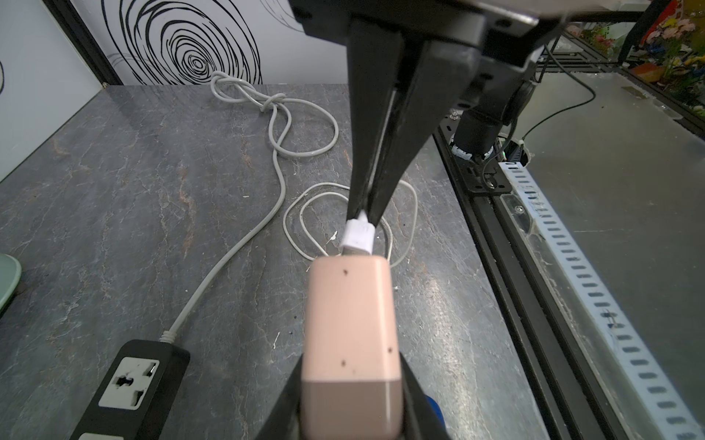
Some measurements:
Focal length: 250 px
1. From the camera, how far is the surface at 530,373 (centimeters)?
24.4 cm
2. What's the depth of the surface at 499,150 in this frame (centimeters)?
42.3 cm
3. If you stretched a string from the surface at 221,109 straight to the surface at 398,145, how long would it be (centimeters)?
52.9 cm
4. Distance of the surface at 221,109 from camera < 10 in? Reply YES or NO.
NO
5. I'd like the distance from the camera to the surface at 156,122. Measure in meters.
0.480 m
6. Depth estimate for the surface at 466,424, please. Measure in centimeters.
21.8 cm
